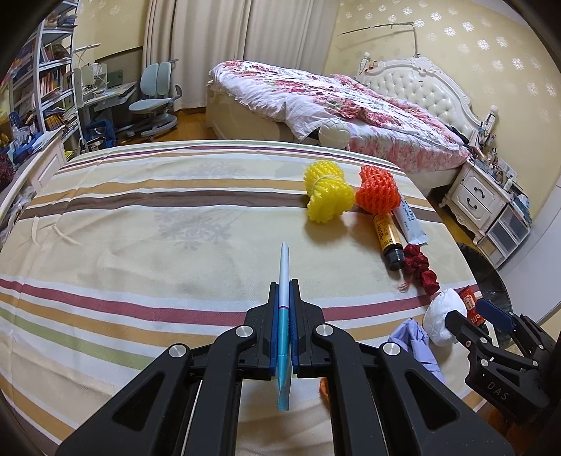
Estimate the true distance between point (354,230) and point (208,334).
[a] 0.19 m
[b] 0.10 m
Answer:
a
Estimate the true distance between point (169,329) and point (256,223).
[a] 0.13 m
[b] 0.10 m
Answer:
a
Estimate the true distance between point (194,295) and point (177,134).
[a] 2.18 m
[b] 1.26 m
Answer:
a
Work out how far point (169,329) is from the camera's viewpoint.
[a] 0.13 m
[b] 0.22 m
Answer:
a
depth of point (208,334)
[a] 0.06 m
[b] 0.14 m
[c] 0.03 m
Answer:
b
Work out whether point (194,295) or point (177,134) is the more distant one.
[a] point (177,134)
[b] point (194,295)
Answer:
a
